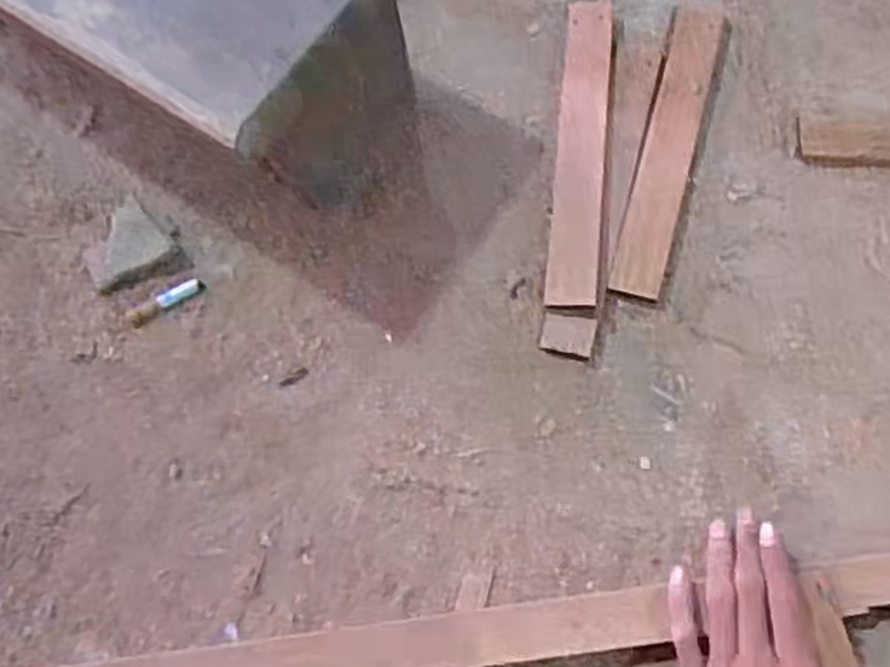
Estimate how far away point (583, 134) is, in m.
0.635
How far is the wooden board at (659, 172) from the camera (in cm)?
64.3
